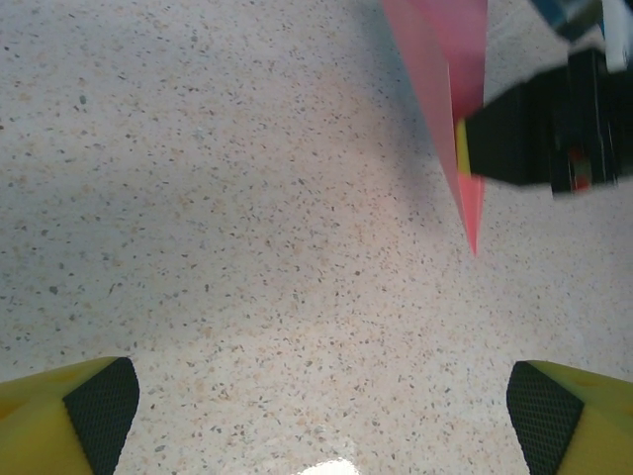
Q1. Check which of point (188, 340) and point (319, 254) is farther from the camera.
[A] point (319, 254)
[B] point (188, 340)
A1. [A]

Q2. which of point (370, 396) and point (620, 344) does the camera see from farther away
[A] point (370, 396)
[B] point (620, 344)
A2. [B]

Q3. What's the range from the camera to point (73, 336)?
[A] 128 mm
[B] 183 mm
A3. [B]

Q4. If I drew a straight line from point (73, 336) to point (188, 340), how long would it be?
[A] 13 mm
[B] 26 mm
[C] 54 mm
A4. [C]

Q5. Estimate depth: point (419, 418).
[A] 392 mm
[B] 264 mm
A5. [B]

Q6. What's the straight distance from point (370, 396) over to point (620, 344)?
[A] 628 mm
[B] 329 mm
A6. [B]

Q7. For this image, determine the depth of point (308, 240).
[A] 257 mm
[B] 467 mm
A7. [A]

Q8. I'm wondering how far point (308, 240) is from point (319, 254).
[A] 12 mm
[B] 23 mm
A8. [A]

